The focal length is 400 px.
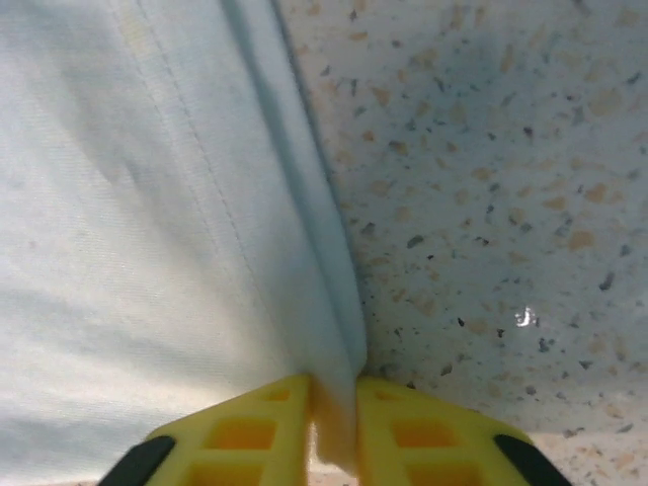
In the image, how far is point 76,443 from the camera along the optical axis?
116 mm

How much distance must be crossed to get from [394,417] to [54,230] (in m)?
0.083

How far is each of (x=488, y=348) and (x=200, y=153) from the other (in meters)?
0.070

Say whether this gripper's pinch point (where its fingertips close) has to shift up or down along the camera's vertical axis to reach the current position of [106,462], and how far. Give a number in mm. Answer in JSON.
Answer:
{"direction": "down", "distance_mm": 29}

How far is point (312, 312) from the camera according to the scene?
8.0 cm

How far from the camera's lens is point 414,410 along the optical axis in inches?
2.86

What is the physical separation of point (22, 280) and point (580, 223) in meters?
0.122

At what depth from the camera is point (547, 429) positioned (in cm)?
8.7

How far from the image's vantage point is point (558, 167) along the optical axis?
6.8 cm

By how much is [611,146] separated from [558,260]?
2.1 cm

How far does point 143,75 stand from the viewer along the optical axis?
0.074m

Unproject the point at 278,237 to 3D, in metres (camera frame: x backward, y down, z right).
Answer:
(-0.077, -0.002, -0.009)

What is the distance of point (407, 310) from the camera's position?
82 mm

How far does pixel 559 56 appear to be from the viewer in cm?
6.2

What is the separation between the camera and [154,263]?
87mm

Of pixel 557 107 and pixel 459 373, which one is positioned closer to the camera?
pixel 557 107

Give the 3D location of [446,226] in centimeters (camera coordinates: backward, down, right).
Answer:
(-7.5, -0.4, 2.3)

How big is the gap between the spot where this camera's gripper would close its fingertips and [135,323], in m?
0.049

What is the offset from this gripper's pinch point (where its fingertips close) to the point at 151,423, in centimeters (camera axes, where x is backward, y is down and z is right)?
(-1.3, 1.3, -4.9)

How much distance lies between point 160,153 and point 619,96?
0.081 metres

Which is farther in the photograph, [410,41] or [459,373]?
[459,373]

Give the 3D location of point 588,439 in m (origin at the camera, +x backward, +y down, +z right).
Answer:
(-0.086, 0.042, 0.058)

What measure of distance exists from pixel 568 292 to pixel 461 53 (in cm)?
4.8

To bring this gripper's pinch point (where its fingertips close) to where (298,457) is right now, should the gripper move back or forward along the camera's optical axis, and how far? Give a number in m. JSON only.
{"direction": "back", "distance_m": 0.032}
